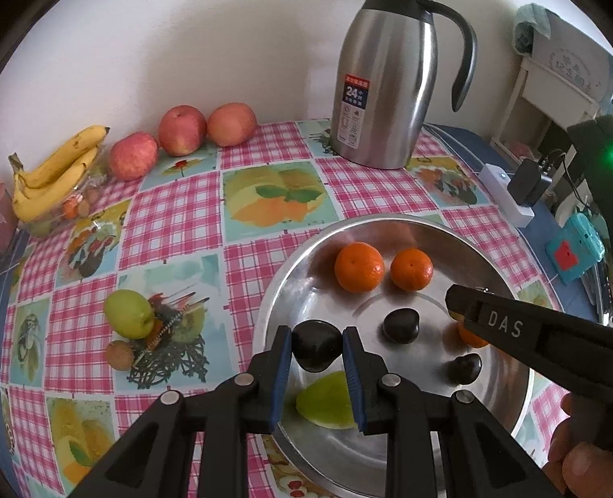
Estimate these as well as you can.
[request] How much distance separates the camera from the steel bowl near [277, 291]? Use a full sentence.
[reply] The estimated depth of the steel bowl near [277, 291] from the camera is 6.5 inches.
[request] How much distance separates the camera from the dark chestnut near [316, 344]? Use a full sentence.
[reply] The estimated depth of the dark chestnut near [316, 344] from the camera is 4.4 inches.
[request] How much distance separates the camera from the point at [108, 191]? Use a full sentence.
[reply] The estimated depth of the point at [108, 191] from the camera is 11.3 inches.
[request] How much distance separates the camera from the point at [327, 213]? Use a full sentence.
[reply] The estimated depth of the point at [327, 213] from the camera is 9.9 inches.
